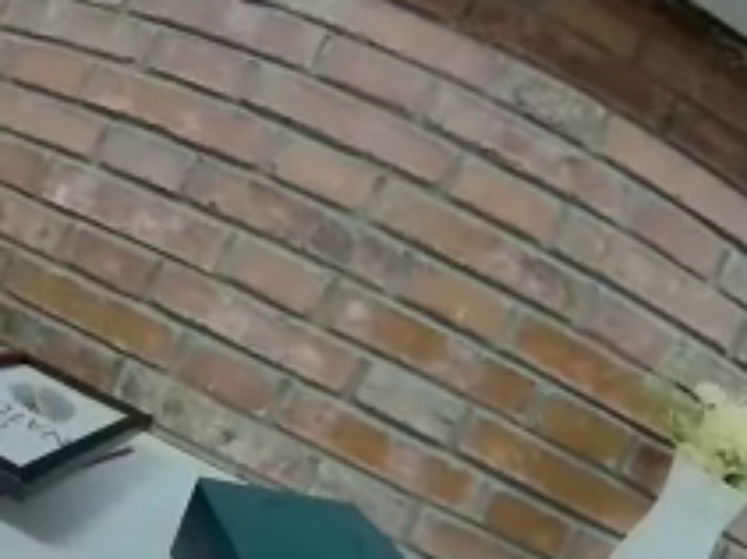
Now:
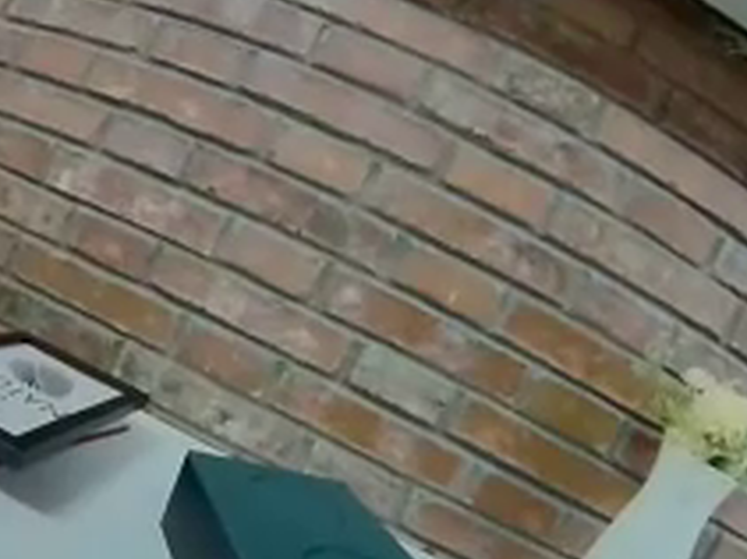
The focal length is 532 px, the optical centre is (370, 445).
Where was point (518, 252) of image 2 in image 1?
[526, 267]
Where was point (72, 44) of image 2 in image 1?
[68, 54]
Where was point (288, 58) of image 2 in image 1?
[290, 69]
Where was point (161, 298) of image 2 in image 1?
[161, 316]
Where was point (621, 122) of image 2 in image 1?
[626, 134]
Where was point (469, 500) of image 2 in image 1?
[478, 518]
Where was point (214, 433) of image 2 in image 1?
[218, 453]
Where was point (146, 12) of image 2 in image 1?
[144, 22]
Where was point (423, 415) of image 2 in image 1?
[431, 433]
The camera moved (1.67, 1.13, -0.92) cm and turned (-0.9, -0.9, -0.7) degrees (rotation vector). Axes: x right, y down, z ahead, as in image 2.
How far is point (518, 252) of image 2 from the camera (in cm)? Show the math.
In image 1: (526, 267)
Lens distortion: too large to triangulate
Depth ~ 52.8 cm
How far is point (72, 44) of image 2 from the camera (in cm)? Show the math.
In image 1: (68, 54)
Lens distortion: too large to triangulate
Depth ~ 49.8 cm
